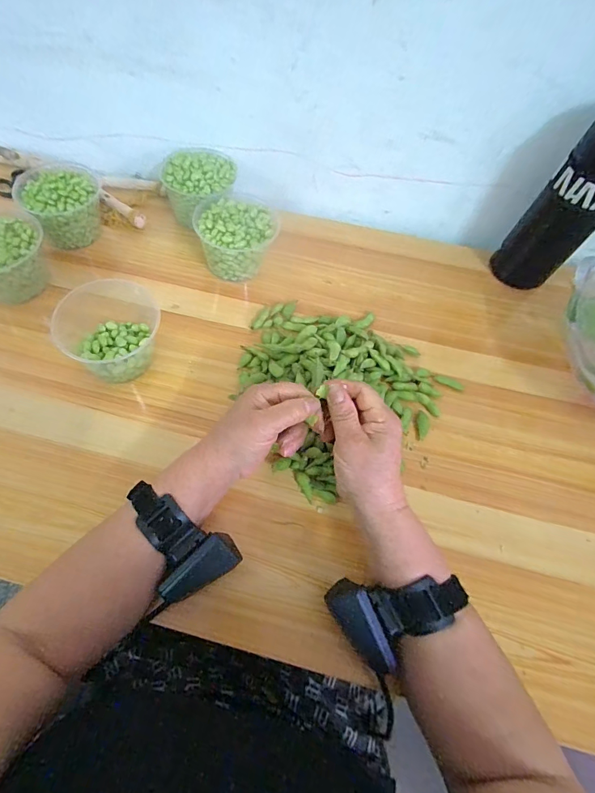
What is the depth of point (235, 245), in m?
0.494
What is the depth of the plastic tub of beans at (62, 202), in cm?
54.8
